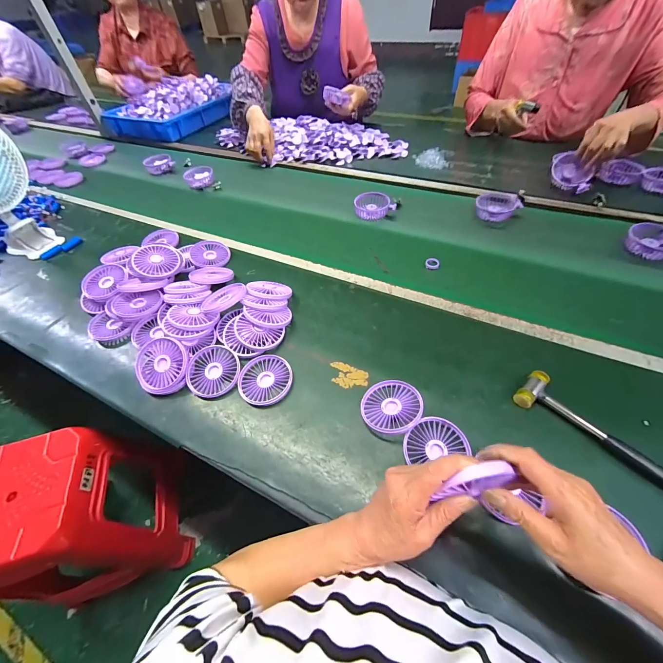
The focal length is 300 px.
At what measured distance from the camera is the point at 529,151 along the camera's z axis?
87.9 cm

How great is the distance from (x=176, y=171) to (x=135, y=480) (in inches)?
42.95

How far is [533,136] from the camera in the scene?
86.3cm

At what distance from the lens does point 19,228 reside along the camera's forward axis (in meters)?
0.752

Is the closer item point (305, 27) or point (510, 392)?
point (510, 392)

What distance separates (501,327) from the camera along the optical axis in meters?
0.528

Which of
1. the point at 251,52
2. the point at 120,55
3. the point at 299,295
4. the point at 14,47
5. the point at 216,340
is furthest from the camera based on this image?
the point at 14,47

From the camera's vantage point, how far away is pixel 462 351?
0.504m

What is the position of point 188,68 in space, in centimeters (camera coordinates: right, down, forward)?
(-72.7, -133.4, 152.4)

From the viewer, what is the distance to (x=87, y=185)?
100.4 centimetres

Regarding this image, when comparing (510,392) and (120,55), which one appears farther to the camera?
(120,55)

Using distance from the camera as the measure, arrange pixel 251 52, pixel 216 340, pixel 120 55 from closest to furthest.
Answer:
pixel 216 340 < pixel 251 52 < pixel 120 55

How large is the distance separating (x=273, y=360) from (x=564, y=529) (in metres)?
0.410

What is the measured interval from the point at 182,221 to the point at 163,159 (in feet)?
1.139

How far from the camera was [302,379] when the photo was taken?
19.71 inches

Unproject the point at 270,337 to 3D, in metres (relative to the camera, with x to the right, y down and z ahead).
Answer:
(-0.109, 0.010, 0.534)

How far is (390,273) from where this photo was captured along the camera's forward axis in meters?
0.658

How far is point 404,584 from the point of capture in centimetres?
27.2

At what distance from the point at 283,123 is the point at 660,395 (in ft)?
4.117

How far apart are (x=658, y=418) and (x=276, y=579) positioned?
0.524 m

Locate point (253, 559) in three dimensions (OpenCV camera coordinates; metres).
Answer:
(-0.084, 0.244, 0.322)

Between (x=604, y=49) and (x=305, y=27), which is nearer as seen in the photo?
(x=604, y=49)

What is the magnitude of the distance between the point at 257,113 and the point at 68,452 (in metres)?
1.071
